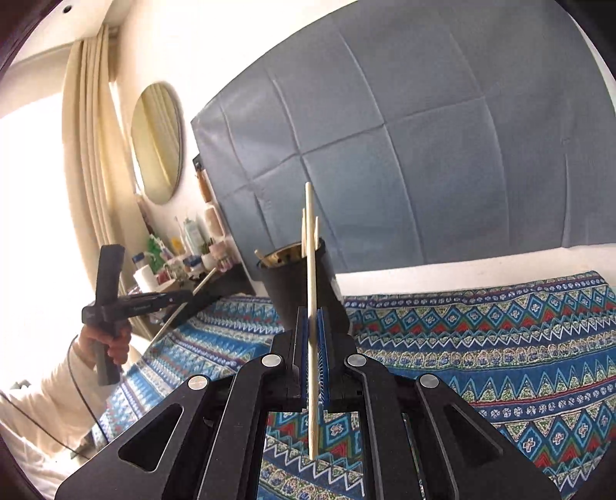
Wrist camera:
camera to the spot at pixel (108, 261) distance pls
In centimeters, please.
24.0 centimeters

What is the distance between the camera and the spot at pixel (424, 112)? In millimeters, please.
337 millimeters

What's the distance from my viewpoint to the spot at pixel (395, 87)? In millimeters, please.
342 millimeters

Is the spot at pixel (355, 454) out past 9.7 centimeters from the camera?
yes

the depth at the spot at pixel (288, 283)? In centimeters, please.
31.8 centimeters

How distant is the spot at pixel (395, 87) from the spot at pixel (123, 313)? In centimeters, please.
58.2 centimeters

